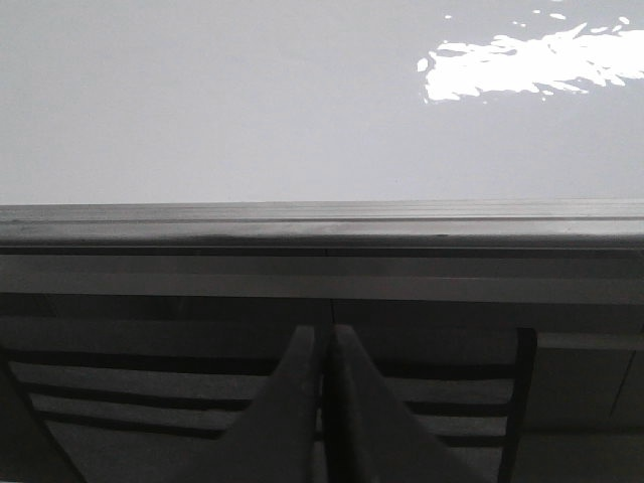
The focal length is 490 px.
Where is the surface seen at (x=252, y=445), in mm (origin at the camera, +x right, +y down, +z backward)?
(-10, 30, -68)

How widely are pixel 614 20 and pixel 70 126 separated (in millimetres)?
293

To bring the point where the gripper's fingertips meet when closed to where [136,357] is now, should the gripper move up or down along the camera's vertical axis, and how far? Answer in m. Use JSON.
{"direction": "down", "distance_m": 0.072}

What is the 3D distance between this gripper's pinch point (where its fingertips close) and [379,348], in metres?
0.244

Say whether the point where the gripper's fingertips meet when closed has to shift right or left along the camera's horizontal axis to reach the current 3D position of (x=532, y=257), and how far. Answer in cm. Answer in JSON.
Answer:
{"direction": "right", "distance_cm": 10.0}

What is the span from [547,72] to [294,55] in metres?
0.130

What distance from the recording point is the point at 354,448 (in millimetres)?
69

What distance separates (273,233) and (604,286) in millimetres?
166

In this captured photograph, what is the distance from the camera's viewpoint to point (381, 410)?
7.9cm

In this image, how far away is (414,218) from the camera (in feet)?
0.790

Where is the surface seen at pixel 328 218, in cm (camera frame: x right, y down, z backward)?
(0.3, -0.1, -24.8)

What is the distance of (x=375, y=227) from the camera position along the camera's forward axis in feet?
0.793

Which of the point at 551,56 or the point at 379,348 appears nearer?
the point at 551,56

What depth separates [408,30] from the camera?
0.864ft

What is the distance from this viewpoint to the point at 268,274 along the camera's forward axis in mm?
265

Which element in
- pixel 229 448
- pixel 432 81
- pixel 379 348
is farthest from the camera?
pixel 379 348

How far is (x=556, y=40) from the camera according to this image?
0.250m

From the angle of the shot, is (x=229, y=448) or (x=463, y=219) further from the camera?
(x=463, y=219)

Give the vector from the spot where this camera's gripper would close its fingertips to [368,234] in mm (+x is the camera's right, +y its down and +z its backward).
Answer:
(23, -27, -125)

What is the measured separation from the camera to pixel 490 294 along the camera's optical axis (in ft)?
0.856

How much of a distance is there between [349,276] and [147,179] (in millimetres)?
121

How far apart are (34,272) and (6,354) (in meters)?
0.185

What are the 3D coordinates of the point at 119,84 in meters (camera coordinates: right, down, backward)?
(-0.116, -0.078, -0.285)

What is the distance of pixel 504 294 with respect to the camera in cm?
26.0

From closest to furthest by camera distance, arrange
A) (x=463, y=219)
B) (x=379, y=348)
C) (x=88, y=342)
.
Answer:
1. (x=463, y=219)
2. (x=379, y=348)
3. (x=88, y=342)

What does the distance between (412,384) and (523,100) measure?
0.718 feet

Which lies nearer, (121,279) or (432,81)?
(432,81)
